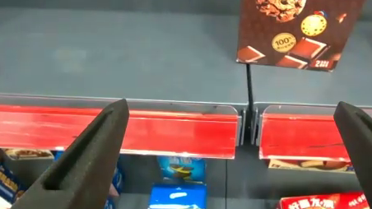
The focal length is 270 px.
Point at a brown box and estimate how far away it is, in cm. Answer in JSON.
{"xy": [302, 15], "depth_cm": 20.5}
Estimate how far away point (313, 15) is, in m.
0.20
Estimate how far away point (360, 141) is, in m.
0.10
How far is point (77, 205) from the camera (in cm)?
7.5
